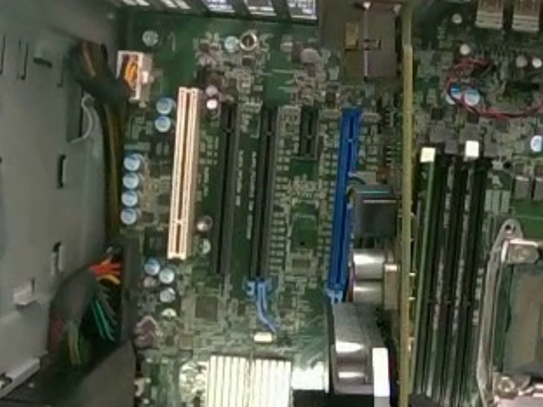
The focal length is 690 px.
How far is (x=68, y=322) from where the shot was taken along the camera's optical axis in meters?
0.299

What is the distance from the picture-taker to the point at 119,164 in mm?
360

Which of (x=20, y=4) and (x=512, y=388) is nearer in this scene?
(x=20, y=4)

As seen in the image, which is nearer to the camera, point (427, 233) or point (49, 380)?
point (49, 380)

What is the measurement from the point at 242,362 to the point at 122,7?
0.191 metres

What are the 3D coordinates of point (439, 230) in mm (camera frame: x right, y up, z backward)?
(87, -14, -349)

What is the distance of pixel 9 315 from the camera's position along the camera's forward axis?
10.47 inches

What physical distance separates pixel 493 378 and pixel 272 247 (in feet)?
0.442

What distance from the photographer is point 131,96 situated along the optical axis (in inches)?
12.77

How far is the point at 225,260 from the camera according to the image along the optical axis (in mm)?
356

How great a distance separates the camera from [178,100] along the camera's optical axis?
0.343 m

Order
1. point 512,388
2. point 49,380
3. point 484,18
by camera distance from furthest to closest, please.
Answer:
point 512,388 → point 484,18 → point 49,380

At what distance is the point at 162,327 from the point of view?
366 mm

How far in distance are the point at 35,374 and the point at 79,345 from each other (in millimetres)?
23

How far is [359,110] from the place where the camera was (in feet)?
1.126

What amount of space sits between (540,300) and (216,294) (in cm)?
16.9

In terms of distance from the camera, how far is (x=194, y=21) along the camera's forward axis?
1.162ft

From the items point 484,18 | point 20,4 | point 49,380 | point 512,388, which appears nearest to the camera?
point 20,4

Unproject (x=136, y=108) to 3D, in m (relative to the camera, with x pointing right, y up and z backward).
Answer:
(-0.069, 0.049, -0.359)

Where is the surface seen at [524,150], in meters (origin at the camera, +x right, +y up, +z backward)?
(0.131, 0.027, -0.344)

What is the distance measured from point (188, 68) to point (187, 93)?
0.019 m

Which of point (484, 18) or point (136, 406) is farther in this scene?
point (136, 406)

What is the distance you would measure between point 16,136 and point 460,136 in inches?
8.18
